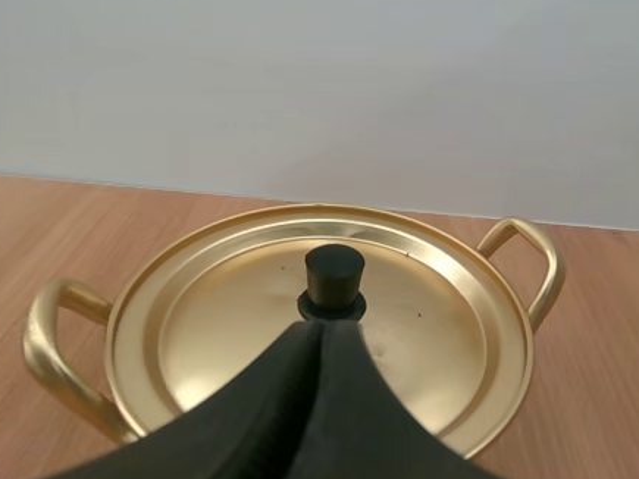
Please tell me the depth of the black knob near column 334, row 281 as seen from the camera. Give it in cm. Tell me briefly.
Looks like 21.8 cm.
Please tell me the depth of the surface at column 294, row 105 as seen from the camera. Give it in cm. Tell me briefly.
Looks like 40.3 cm.
Please tell me the depth of the surface at column 428, row 256 as seen from the camera. Give it in cm. Tell me briefly.
Looks like 26.7 cm.
